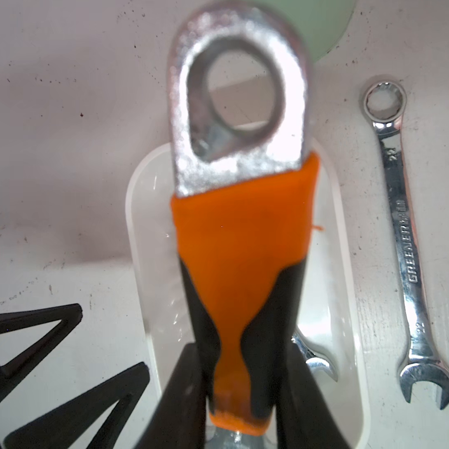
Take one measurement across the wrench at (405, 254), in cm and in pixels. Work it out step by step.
True size ≈ 24.3 cm
Edge pixels: (375, 82), (427, 381)
Apparent size = √((427 − 375)² + (381 − 82)²) = 303 px
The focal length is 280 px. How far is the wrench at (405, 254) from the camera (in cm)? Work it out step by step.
Distance = focal length × true size ÷ apparent size = 280 × 24.3 ÷ 303 = 22.5 cm
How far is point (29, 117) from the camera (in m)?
0.316
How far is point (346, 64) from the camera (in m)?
0.239
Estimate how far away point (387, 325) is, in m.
0.246
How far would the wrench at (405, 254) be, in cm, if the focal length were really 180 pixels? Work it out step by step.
Distance = focal length × true size ÷ apparent size = 180 × 24.3 ÷ 303 = 14.4 cm
